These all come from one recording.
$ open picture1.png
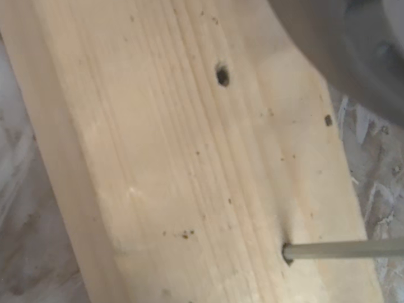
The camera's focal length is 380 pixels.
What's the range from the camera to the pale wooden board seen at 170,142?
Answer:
The camera is 9.0 cm from the pale wooden board seen at 170,142.
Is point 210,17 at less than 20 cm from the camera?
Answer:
yes
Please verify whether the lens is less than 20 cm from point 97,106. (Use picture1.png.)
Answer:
yes
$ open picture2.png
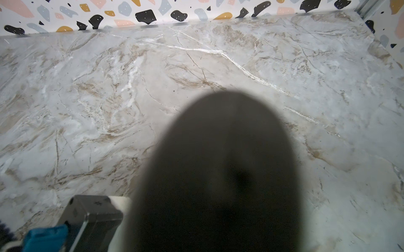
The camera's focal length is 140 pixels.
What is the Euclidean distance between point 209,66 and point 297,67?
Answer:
Looks like 21.4 cm.
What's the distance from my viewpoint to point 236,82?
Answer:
That's 32.9 cm.
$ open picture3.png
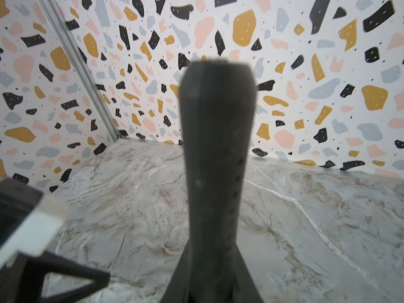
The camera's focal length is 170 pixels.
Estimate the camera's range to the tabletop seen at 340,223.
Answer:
Maybe 34.5 cm.
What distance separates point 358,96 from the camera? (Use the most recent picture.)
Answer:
36.5 cm from the camera.
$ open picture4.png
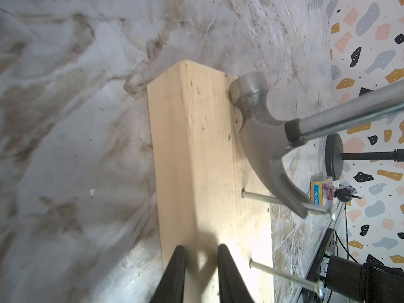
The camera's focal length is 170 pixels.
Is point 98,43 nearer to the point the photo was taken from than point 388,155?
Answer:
yes
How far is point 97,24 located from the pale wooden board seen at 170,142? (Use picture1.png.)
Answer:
Approximately 3.0 cm.
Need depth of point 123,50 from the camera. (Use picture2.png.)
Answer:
Depth: 38.0 cm.
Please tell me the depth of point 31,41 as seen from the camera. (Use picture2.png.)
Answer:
I'd estimate 40.4 cm.
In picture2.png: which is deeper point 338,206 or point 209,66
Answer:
Point 209,66, by depth.
